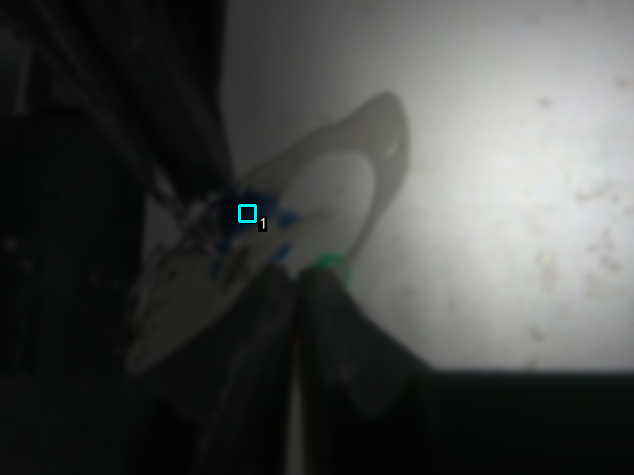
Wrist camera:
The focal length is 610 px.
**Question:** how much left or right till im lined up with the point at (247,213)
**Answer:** Left 0.4 inches.

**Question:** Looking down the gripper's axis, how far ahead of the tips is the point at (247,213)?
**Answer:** 0.3 inches.

